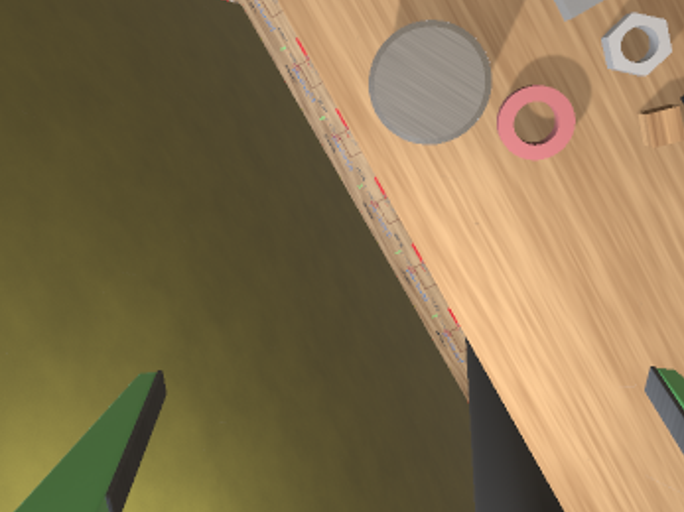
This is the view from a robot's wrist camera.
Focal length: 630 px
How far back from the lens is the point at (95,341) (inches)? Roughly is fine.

18 inches

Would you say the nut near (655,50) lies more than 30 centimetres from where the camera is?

Yes

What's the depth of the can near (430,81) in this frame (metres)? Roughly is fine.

0.37 metres

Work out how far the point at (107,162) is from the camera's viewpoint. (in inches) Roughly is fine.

23 inches

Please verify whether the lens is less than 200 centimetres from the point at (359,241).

Yes

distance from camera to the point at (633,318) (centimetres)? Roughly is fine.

50 centimetres

